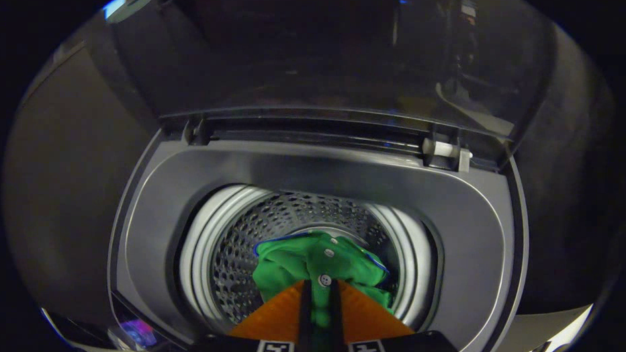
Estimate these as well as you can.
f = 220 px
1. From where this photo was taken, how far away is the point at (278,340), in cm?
I'd say 6.5 cm.
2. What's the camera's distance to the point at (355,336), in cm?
About 6.6 cm from the camera.
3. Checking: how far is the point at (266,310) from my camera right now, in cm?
It's about 9.2 cm away.
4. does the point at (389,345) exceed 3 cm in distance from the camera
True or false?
True.
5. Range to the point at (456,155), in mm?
Looks like 135 mm.
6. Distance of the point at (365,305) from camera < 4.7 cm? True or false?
False.
